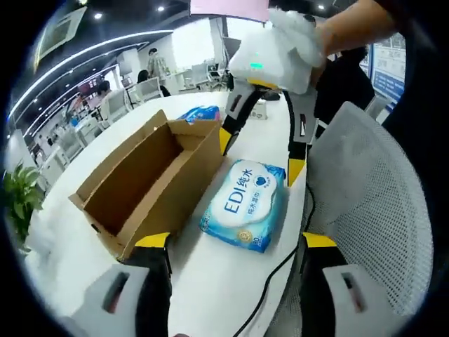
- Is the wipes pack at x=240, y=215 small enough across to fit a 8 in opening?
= yes
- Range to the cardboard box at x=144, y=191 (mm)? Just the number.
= 284
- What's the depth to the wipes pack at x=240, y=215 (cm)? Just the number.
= 17.6
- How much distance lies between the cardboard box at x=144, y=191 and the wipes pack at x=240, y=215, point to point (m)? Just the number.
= 0.234
